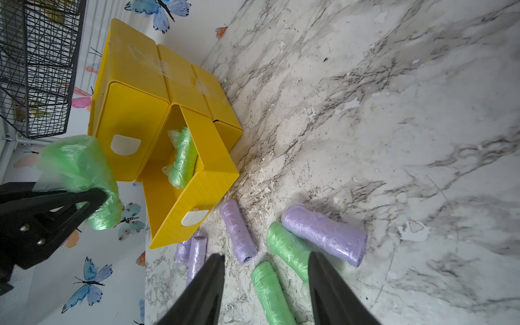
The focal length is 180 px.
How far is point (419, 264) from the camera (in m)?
0.181
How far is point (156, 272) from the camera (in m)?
0.592
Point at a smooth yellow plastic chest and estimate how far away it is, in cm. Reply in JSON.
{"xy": [131, 84], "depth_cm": 24.4}
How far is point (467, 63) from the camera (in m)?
0.178
